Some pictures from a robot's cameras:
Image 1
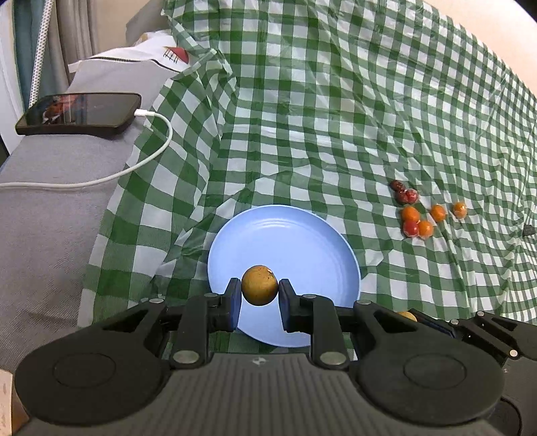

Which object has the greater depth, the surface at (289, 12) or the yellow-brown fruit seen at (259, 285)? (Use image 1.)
The surface at (289, 12).
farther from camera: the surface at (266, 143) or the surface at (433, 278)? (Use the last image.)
The surface at (266, 143).
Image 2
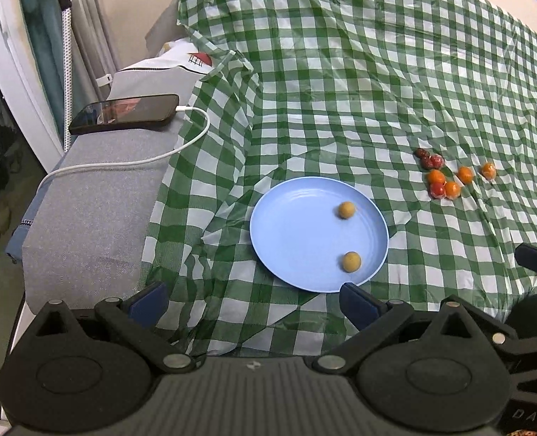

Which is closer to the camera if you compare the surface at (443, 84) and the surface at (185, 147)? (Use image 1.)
The surface at (185, 147).
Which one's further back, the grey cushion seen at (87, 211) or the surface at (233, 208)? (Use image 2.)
The surface at (233, 208).
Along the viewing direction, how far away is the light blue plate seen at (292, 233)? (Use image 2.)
Around 37.7 cm.
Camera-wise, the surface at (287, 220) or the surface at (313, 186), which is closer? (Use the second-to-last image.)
The surface at (287, 220).
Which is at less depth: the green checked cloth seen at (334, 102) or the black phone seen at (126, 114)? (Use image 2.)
The black phone.
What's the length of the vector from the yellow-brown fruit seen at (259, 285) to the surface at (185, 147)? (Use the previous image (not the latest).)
Around 26.7 cm.
